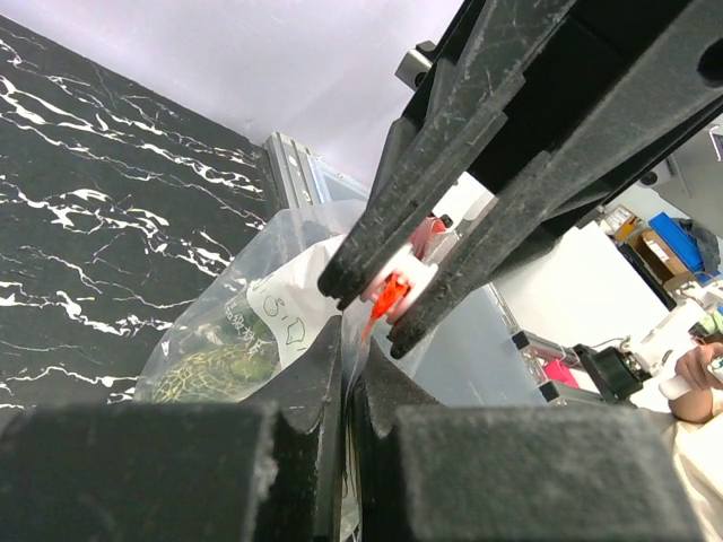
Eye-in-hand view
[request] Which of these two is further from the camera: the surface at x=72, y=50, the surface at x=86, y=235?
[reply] the surface at x=72, y=50
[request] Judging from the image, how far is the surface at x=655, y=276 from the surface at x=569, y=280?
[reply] approximately 14.8 inches
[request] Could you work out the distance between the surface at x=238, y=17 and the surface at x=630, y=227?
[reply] approximately 91.7 inches
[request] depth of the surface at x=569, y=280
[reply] approximately 89.2 inches
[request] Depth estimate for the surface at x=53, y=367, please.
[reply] approximately 10.3 inches
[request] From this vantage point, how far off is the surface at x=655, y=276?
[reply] approximately 79.3 inches
